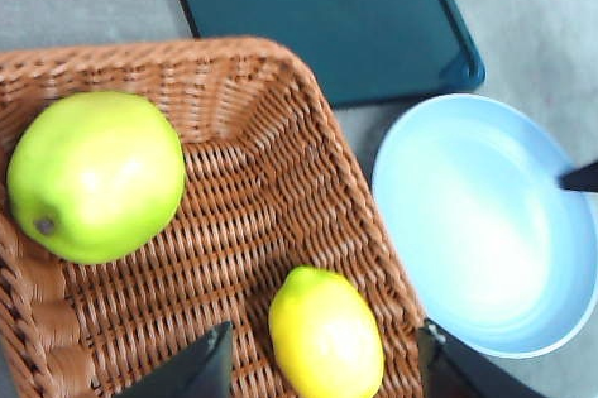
### how much do we shift the wrist sideways to center the fingers on the plate at (x=482, y=224)
In cm, please. Number only. Use signs: + is left.
-12.5

### how far do I still have to push forward to be even with the lemon at (x=326, y=339)
In cm, please. Number only.
12.6

### Going 20 centimetres along the direction the fingers point: short of the plate at (x=482, y=224) still? (Y/N)
Y.

